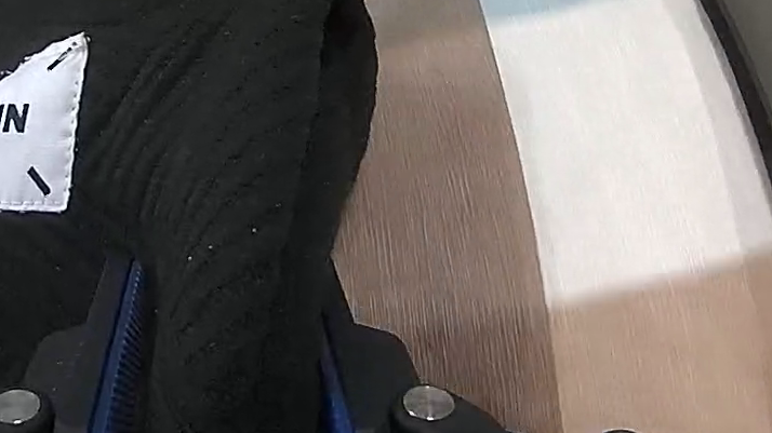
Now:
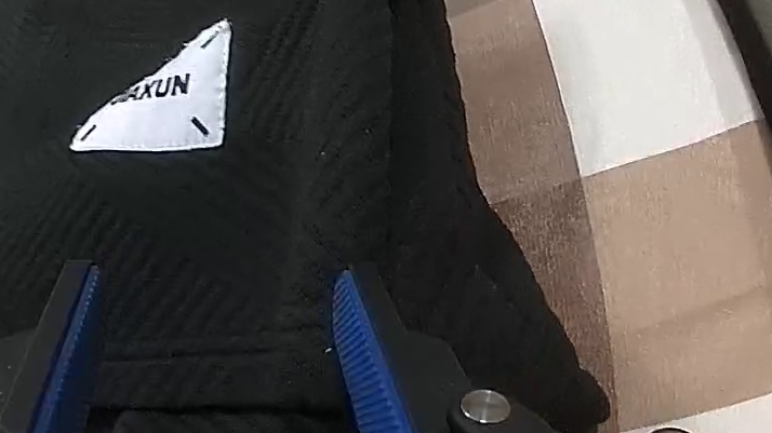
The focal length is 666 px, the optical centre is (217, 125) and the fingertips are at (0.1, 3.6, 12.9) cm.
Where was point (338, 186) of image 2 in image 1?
[210, 305]
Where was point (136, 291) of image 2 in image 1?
out of view
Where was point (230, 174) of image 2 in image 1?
[75, 254]
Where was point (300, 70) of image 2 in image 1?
[178, 122]
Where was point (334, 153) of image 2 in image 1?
[211, 253]
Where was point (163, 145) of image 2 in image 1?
out of view
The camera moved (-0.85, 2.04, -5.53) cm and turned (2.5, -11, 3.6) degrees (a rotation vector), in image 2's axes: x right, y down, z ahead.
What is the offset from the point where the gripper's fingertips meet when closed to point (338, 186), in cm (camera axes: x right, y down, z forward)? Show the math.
Match in image 1: (210, 305)
Lens distortion: small
With the camera's turn undone = (210, 305) rotated by (-2.5, 11, -3.6) degrees = (353, 336)
Disparity in y = 336 - 186 = 150 px
Pixels from centre = 336 - 125 = 211 px
Depth = (focal length * move down - pixels from centre * move ahead) / disparity = (666 * 2.04 - 211 * (-5.53)) / 150 = (1358.64 - (-1166.83)) / 150 = 2525.47 / 150 = 16.8 cm
Right of the camera = (x - centre x) * depth / focal length = (338 - 217) * 16.8 / 666 = 3.1 cm
Down from the camera = (y - centre y) * depth / focal length = (186 - 125) * 16.8 / 666 = 1.5 cm
From the fingertips = (right, down, depth) - fingertips = (3.1, 1.5, 16.8) - (0.1, 3.6, 12.9) = (3.0, -2.1, 3.9) cm
Between the fingers? no
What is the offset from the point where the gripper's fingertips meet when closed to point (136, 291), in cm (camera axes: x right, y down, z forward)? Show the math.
Match in image 1: out of view, so can't triangulate
Depth by eye ≈ 19.3 cm
Right of the camera = (x - centre x) * depth / focal length = (136 - 217) * 19.3 / 666 = -2.3 cm
Down from the camera = (y - centre y) * depth / focal length = (291 - 125) * 19.3 / 666 = 4.8 cm
From the fingertips = (right, down, depth) - fingertips = (-2.3, 4.8, 19.3) - (0.1, 3.6, 12.9) = (-2.4, 1.2, 6.4) cm
Between the fingers? no
